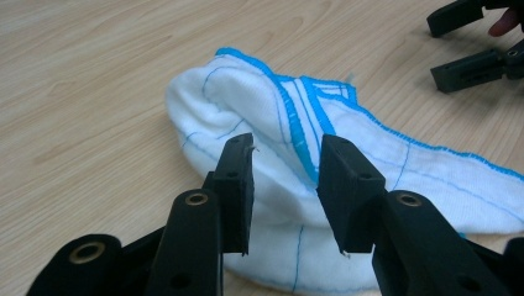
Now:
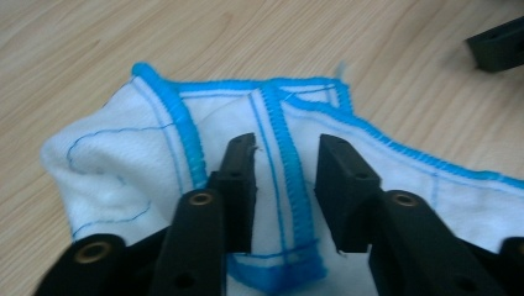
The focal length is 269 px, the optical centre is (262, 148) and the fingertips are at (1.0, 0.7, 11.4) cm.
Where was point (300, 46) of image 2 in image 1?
[322, 60]
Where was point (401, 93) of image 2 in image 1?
[388, 98]
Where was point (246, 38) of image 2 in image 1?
[284, 50]
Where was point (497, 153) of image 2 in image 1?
[447, 139]
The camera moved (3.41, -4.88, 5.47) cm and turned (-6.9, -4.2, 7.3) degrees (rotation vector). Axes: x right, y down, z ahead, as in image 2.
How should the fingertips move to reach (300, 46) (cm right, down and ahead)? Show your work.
In image 1: (322, 60)
Lens distortion: small
With the camera's turn undone = (322, 60) rotated by (6.9, 4.2, -7.3) degrees = (332, 12)
Shift in y = 12 - 46 = -34 px
Pixels from centre = 12 - 148 = -136 px
Depth = (focal length × move down - pixels from centre × move ahead) / shift = (269 × (-4.88) - (-136) × 5.47) / (-34) = (-1312.72 - (-743.92)) / (-34) = -568.8 / (-34) = 16.7 cm
Right of the camera = (x - centre x) × depth / focal length = (300 - 262) × 16.7 / 269 = 2.4 cm
Down from the camera = (y - centre y) × depth / focal length = (46 - 148) × 16.7 / 269 = -6.3 cm
Offset = (right, down, depth) - fingertips = (2.4, -6.3, 16.7) - (1.0, 0.7, 11.4) = (1.4, -7.0, 5.3) cm
Between the fingers? no
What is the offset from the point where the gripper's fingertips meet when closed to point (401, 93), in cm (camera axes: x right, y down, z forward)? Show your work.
In image 1: (388, 98)
Lens distortion: small
With the camera's turn undone = (388, 98) rotated by (6.9, 4.2, -7.3) degrees = (408, 43)
Shift in y = 43 - 93 = -50 px
Pixels from centre = 43 - 148 = -105 px
Depth = (focal length × move down - pixels from centre × move ahead) / shift = (269 × (-4.88) - (-105) × 5.47) / (-50) = (-1312.72 - (-574.35)) / (-50) = -738.37 / (-50) = 14.8 cm
Right of the camera = (x - centre x) × depth / focal length = (401 - 262) × 14.8 / 269 = 7.6 cm
Down from the camera = (y - centre y) × depth / focal length = (93 - 148) × 14.8 / 269 = -3.0 cm
Offset = (right, down, depth) - fingertips = (7.6, -3.0, 14.8) - (1.0, 0.7, 11.4) = (6.6, -3.7, 3.4) cm
Between the fingers? no
